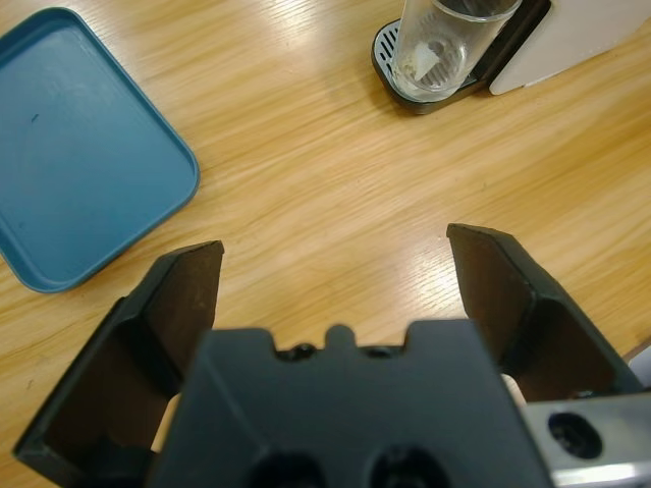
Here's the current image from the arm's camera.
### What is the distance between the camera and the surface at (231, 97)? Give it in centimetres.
Approximately 28.8 centimetres.

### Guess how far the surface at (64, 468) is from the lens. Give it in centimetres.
Approximately 5.1 centimetres.

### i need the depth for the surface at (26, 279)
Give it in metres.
Approximately 0.240 metres.

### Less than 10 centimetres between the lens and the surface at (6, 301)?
No.

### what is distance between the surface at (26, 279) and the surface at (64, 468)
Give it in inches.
Approximately 10.6 inches.

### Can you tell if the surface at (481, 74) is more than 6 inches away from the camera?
Yes.

